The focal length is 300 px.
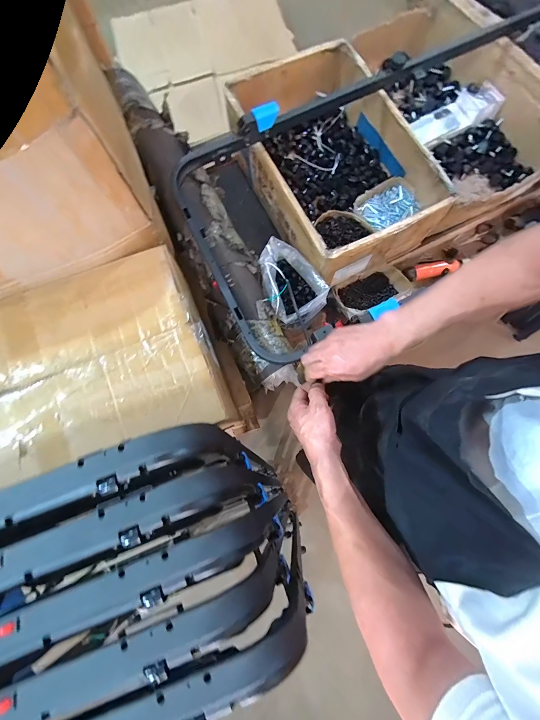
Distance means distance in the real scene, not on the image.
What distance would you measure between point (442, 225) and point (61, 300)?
35.60 inches

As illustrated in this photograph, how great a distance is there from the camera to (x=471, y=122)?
2.657ft

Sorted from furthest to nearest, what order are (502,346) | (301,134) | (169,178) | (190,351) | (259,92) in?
1. (502,346)
2. (301,134)
3. (259,92)
4. (169,178)
5. (190,351)

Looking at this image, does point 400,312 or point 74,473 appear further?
point 400,312

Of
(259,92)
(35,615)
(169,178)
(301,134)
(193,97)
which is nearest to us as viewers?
(35,615)

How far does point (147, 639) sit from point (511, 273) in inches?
22.68

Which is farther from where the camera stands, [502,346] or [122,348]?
[502,346]

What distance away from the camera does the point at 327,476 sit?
430 mm

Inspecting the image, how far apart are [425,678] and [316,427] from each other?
27.6 centimetres

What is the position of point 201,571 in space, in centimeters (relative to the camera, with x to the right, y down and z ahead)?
(-7.7, 23.6, 33.6)

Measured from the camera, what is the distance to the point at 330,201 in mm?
820

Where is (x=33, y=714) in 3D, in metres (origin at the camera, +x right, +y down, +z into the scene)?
(-0.240, 0.359, 0.304)

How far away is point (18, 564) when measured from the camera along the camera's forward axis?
337 mm

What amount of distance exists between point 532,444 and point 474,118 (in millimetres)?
972

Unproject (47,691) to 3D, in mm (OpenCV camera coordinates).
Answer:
(-230, 343, 310)

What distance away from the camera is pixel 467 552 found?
25.2 cm

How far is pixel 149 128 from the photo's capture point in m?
0.680

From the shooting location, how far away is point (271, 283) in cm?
63.0

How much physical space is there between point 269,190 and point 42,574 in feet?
2.607

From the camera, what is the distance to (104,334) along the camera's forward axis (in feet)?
1.674

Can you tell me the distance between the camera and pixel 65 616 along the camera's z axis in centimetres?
32.6

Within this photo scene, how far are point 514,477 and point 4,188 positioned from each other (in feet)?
2.057
